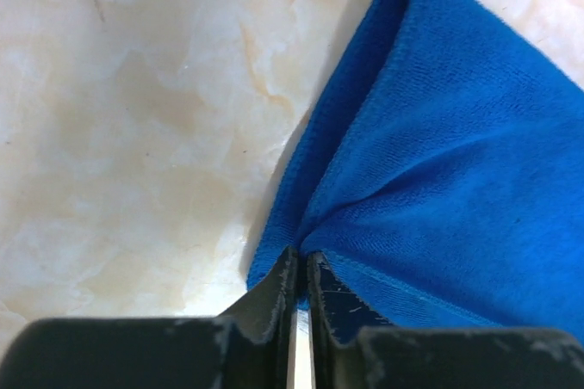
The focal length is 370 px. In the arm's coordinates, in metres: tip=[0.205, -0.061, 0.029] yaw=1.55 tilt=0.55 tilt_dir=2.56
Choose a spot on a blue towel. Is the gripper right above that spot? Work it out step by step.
Blue towel: at (469, 191)
Going straight down, the gripper lands at: (289, 235)
Gap right in the picture ≈ 0.093 m
Gap up in the picture ≈ 0.011 m
Picture right, in the arm's axes = (cos(yaw), sin(yaw)) = (cos(1.55), sin(1.55)) = (0.021, 1.000)
Picture up, in the arm's axes = (-sin(yaw), cos(yaw)) = (-1.000, 0.021)
Move = gap right × picture right + gap up × picture up = 0.093 × (0.021, 1.000) + 0.011 × (-1.000, 0.021) = (-0.009, 0.093) m
New position = tip + move = (0.205, -0.061) + (-0.009, 0.093) = (0.196, 0.032) m
Distance to move = √((-0.009)² + 0.093²) = 0.093 m
Lined up (within 0.02 m)? 0.093 ≥ 0.02, so no
